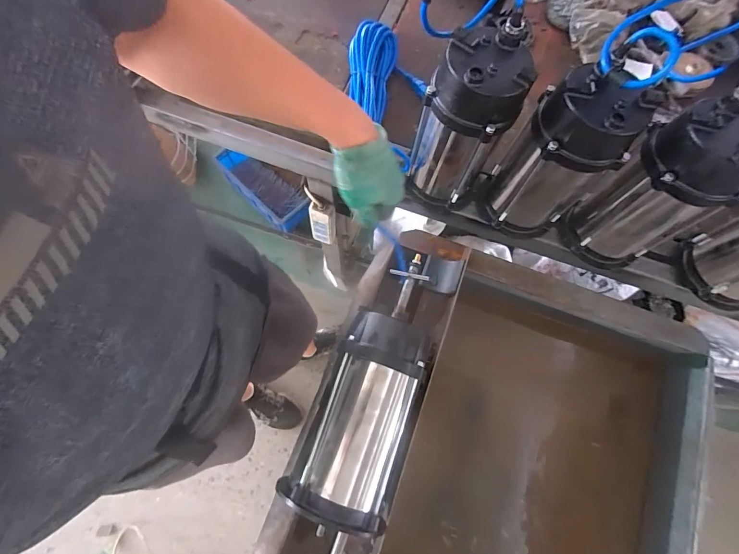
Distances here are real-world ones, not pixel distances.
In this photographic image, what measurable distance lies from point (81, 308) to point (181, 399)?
16.3 centimetres

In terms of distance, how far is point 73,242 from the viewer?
195 mm

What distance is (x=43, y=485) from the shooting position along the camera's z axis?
257 millimetres

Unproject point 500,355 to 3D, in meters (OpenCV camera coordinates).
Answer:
(0.288, 0.174, 0.807)

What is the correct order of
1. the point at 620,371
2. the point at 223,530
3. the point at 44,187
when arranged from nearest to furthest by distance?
the point at 44,187
the point at 620,371
the point at 223,530

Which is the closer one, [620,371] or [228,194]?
[620,371]

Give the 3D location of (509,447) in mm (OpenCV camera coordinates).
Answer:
(285, 349, 748)

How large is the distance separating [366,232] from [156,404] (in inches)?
46.61

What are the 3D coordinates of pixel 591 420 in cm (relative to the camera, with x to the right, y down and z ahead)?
(44.2, 28.7, 73.0)

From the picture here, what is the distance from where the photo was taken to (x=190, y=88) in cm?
37.0

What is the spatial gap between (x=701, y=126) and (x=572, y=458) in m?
0.605

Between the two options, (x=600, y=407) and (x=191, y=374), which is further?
(x=600, y=407)

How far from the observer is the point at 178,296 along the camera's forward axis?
0.949 ft

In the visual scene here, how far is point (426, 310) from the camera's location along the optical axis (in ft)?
1.987

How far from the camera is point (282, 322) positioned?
0.594 metres

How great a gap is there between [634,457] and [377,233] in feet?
3.363

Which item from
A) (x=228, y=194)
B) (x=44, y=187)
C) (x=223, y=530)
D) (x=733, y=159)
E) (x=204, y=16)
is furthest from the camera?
(x=228, y=194)

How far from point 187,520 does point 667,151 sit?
1486 millimetres

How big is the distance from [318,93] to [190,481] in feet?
4.127

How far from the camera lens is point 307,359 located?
1.254m

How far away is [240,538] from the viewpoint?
3.756ft

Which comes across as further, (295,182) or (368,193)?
(295,182)

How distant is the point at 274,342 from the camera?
621 mm
